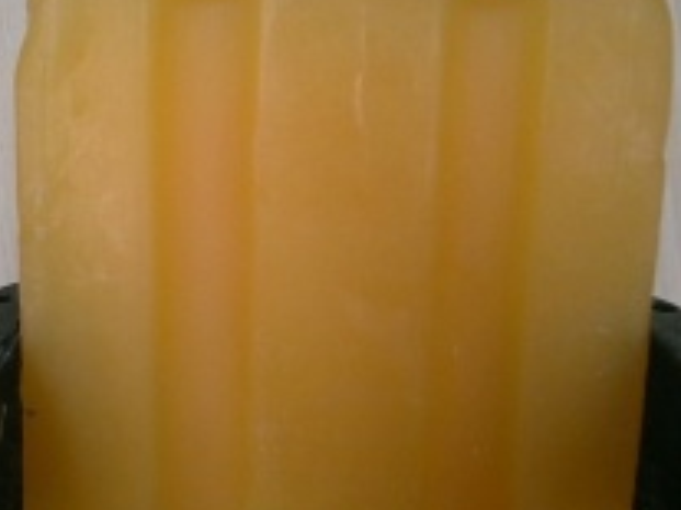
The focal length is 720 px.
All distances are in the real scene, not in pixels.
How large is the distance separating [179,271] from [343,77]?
0.083 feet

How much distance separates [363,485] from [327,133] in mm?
36

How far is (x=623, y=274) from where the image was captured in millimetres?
79

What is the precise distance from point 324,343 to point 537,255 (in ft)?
0.079

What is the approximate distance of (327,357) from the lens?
73 millimetres

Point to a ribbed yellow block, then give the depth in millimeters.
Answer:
(340, 317), 73 millimeters

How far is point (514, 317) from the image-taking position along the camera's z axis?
0.253ft

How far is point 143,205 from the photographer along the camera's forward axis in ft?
0.232

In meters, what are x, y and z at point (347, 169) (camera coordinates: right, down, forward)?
(0.000, -0.008, 0.072)

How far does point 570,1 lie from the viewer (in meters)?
0.076

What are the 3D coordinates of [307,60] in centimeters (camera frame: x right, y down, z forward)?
(-0.3, -1.9, 7.0)

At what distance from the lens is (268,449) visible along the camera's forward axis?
7.3 centimetres

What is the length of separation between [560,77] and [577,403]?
0.034 metres

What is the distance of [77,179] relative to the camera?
0.070 meters

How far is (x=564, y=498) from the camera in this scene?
3.15 inches
